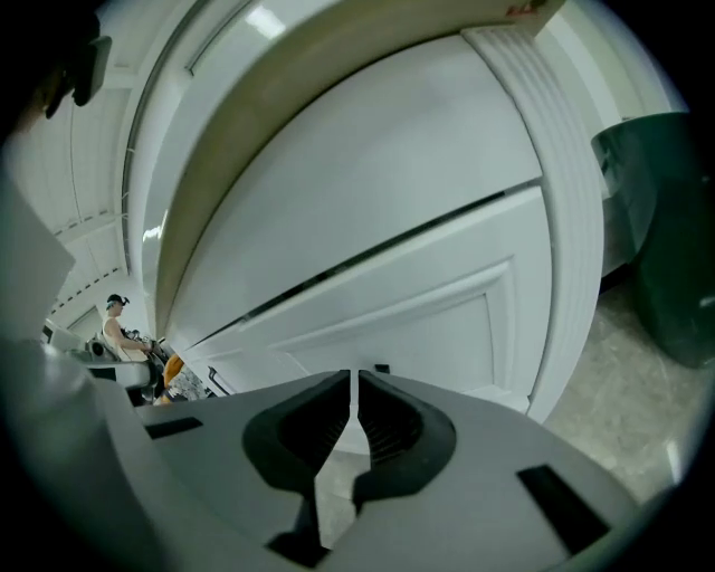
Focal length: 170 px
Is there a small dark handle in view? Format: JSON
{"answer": true}

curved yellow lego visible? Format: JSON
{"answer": false}

